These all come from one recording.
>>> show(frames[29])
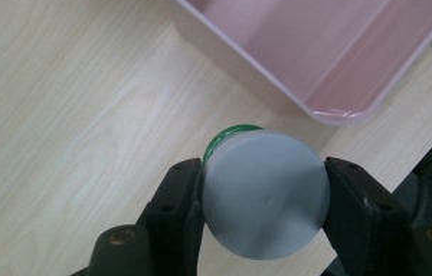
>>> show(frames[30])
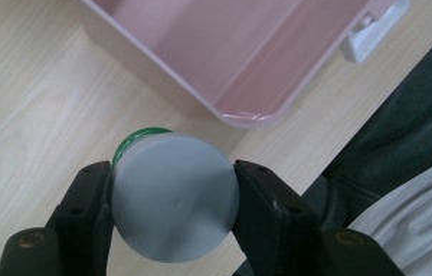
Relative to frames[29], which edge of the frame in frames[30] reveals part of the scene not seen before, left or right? right
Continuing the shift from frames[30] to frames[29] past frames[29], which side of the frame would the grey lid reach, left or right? right
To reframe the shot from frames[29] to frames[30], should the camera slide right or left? right
